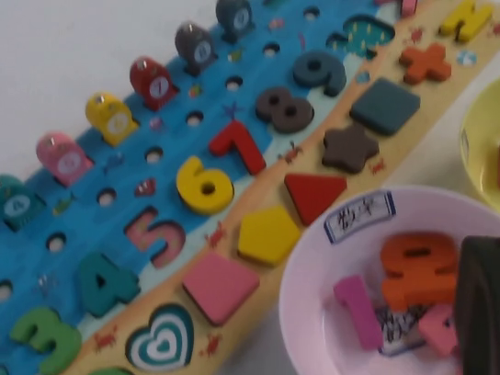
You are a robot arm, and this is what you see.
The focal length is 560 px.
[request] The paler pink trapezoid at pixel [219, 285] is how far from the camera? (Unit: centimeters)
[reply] 29.3 cm
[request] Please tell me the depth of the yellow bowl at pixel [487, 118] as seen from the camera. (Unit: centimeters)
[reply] 31.2 cm
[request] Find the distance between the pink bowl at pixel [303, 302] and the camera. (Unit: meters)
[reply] 0.265 m
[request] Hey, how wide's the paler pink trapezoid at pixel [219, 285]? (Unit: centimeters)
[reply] 3.0 cm
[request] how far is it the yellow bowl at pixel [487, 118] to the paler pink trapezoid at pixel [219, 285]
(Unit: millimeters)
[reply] 172 mm
